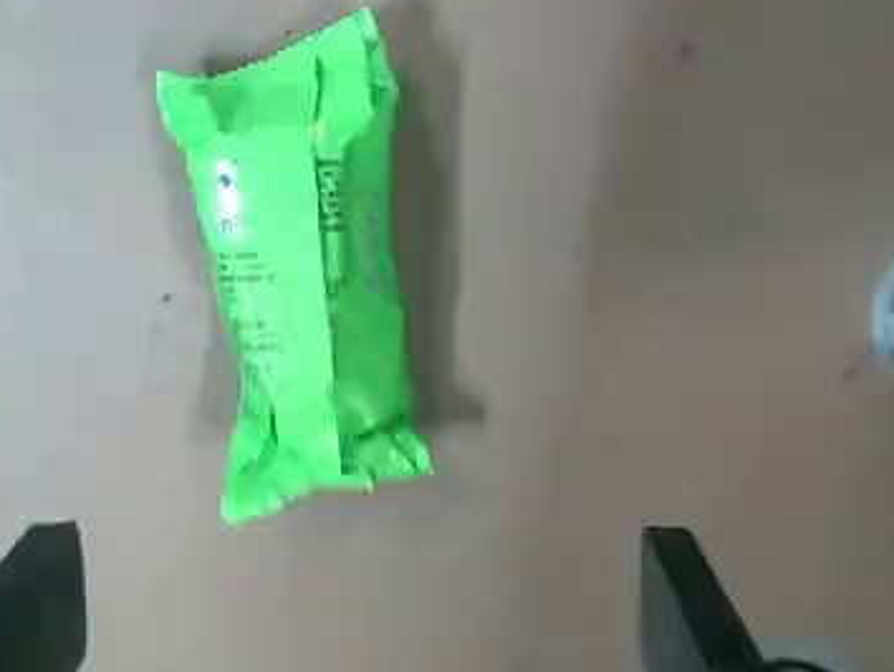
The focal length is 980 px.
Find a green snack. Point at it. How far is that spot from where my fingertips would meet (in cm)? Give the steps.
Where the fingertips would meet: pixel (369, 539), depth ≈ 15.6 cm
Green snack: pixel (281, 140), depth ≈ 22.9 cm
Ahead = object depth - fingertip depth = 22.9 - 15.6 = 7.3 cm
Right of the fingertips ≈ -2.4 cm
Down from the fingertips ≈ -6.8 cm
Distance = √(ahead² + right² + down²) = √(7.3² + (-2.4)² + (-6.8)²) = 10.3 cm
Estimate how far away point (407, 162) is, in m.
0.266
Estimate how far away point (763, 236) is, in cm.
26.5
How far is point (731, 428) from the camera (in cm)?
27.7
